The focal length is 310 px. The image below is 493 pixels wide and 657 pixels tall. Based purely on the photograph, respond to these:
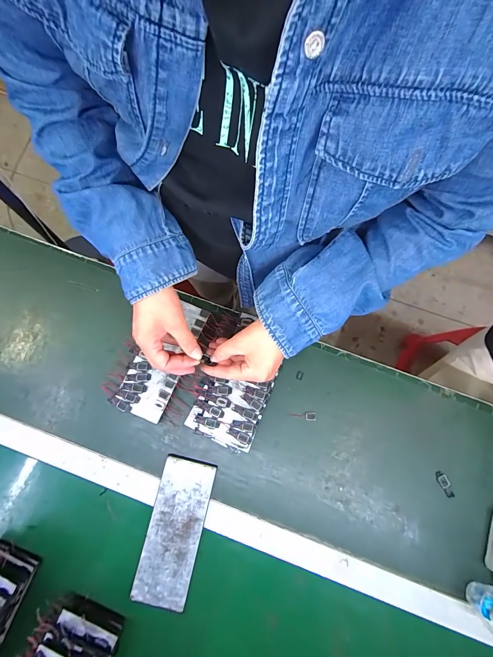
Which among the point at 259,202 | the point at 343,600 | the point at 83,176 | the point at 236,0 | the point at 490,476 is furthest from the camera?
the point at 490,476

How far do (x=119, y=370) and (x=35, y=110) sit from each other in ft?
1.163

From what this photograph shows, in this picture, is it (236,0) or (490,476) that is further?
(490,476)

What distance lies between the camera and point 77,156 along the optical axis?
33.2cm

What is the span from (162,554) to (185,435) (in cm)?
17.1

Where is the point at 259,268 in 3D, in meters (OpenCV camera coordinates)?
(0.018, -0.083, 0.436)

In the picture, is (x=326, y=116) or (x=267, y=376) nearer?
(x=326, y=116)

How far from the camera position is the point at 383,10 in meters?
0.154

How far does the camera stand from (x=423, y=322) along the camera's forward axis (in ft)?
4.255

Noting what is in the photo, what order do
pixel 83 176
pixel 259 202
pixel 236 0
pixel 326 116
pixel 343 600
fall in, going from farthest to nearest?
pixel 343 600 > pixel 83 176 > pixel 259 202 > pixel 326 116 > pixel 236 0

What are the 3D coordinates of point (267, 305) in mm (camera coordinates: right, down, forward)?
(25, -28, 376)

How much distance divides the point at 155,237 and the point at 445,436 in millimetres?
543

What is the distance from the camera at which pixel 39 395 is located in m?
0.525

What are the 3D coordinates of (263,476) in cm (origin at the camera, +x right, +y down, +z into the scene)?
(2.8, 23.7, 49.7)

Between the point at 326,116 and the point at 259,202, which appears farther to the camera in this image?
the point at 259,202

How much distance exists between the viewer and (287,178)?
0.733 feet

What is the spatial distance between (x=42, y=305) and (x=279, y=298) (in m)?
0.442

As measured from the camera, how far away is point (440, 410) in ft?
1.733

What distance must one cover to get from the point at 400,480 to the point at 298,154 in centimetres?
51.0

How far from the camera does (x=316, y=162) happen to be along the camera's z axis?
221 millimetres

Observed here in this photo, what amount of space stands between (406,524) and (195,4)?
2.097ft

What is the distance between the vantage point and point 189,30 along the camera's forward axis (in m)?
0.183

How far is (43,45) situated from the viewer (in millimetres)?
264
